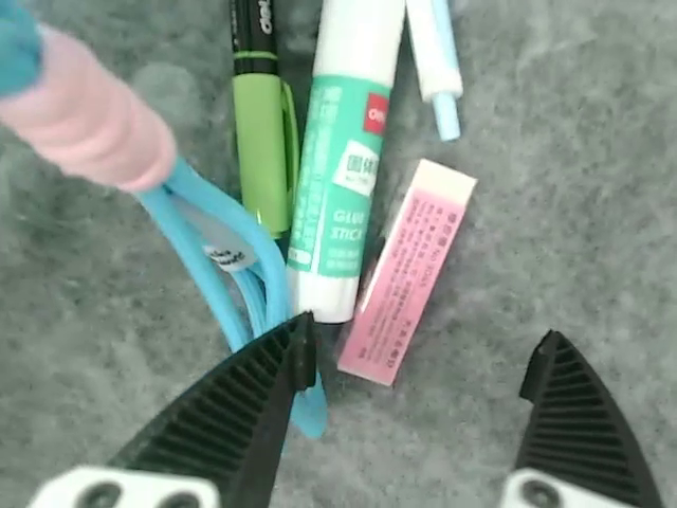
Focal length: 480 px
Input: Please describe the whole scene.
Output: Several stationery items lie close together on a mottled grey surface, including a green and black pen, a glue stick and an eraser in a pink sleeve. A bundle of blue cord with a pink wrapped section is on the left, and a slim white and light blue item is near the top. Two black ribbed gripper fingers reach in from the bottom.
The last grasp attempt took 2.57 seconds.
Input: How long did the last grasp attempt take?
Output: 2.57 seconds
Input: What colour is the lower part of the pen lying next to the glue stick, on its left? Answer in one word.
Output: Green
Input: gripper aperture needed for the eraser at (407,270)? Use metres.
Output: 0.017 meters
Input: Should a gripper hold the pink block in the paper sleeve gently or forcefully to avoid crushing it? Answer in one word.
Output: Gently
